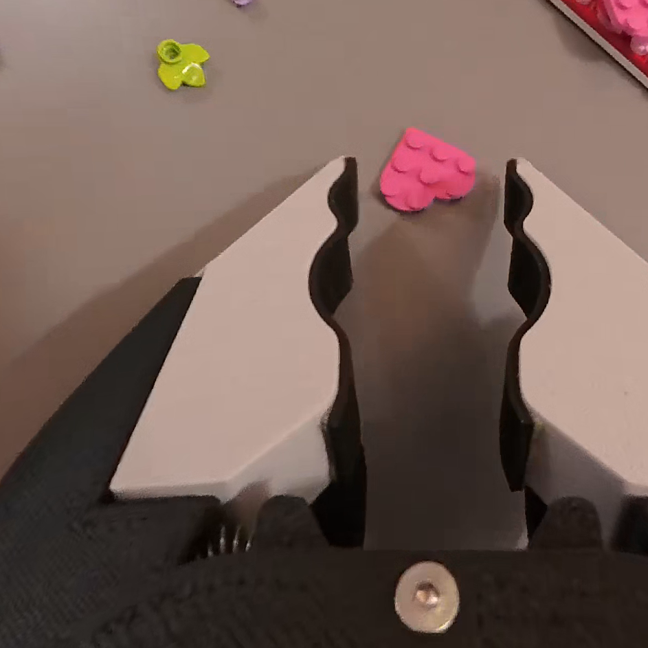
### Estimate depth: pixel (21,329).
16.1 centimeters

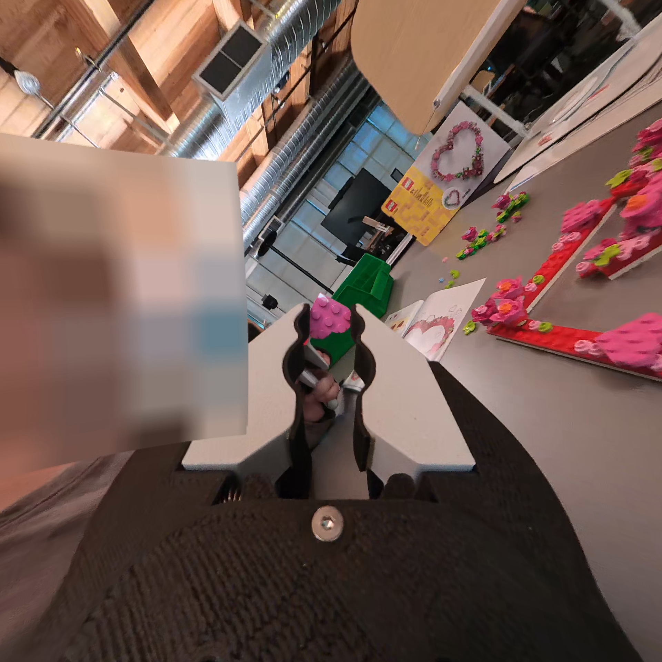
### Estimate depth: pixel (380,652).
3.7 centimeters

